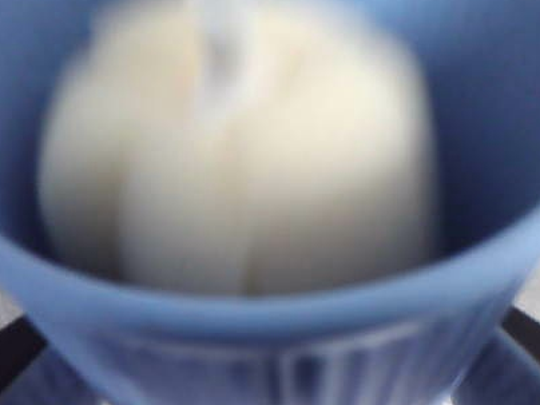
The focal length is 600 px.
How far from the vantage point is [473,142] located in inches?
3.95

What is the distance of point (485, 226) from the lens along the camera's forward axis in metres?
0.10

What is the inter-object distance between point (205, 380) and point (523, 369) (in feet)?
0.14

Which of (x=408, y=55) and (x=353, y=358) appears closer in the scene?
(x=353, y=358)

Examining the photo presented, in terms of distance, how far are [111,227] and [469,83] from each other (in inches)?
2.56

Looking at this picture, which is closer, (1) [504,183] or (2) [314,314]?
(2) [314,314]

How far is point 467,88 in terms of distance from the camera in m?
0.10

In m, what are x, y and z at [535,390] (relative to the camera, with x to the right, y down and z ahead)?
(0.033, 0.023, 0.077)

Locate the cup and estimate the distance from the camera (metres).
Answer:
[374,377], 0.069 metres

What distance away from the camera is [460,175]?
0.348 ft

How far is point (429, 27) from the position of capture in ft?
0.33

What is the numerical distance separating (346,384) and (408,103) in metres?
0.06

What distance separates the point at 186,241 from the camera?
10.1 cm

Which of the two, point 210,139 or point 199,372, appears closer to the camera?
point 199,372

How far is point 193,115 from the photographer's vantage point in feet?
0.36

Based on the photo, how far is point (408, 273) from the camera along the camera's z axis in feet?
0.36

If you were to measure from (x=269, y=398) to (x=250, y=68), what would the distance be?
0.207 feet

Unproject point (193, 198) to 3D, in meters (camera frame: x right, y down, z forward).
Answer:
(-0.013, -0.001, 0.103)
